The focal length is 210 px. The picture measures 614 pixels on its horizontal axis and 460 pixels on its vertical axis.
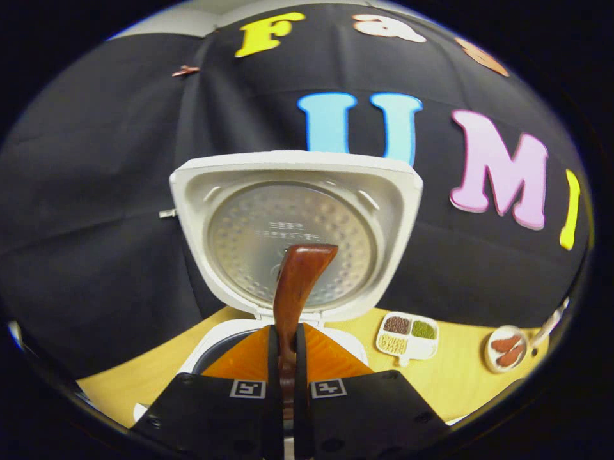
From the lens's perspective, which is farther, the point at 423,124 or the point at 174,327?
the point at 174,327

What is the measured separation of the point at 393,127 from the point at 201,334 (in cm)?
72.5

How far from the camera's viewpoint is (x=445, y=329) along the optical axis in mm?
394

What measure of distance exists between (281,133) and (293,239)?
476 millimetres

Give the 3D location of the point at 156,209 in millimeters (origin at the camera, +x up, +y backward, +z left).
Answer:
(108, -708, 643)

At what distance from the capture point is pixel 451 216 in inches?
17.48

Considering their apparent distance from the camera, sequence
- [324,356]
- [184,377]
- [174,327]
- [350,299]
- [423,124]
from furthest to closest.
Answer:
[174,327] > [423,124] > [350,299] > [324,356] > [184,377]

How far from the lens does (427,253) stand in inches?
19.76

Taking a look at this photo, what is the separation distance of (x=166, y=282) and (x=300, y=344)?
93.9 cm

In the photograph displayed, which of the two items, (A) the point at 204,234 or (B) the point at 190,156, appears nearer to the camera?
(A) the point at 204,234

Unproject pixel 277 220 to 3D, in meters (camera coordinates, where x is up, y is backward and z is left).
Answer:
(0.011, -0.195, 0.028)

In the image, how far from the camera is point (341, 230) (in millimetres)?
193

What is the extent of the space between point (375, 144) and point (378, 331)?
53.4 cm

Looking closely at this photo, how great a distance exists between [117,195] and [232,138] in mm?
598

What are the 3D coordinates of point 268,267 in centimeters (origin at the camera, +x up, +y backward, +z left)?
(-4.9, -22.9, 4.3)

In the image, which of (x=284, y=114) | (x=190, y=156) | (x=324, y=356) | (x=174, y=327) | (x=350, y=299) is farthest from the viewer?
(x=174, y=327)

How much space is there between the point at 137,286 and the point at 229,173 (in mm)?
858

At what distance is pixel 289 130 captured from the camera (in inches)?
20.89

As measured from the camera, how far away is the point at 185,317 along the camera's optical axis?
2.610 feet

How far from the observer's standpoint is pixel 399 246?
0.188 m

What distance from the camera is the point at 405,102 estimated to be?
0.397 m

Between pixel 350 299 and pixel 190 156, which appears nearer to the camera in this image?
pixel 350 299

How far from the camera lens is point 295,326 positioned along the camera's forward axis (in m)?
0.117
